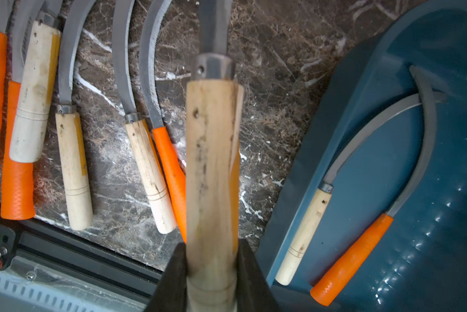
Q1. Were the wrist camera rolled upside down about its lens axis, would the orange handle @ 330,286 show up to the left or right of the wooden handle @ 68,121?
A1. left

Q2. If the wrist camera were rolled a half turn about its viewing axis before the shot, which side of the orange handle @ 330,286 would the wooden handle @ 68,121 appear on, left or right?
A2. right

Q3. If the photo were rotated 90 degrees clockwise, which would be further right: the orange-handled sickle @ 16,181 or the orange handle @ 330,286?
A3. the orange-handled sickle

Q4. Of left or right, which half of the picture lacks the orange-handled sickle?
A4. right

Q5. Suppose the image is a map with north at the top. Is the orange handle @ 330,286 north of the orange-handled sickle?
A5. no

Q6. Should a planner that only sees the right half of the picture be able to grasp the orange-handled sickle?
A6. no

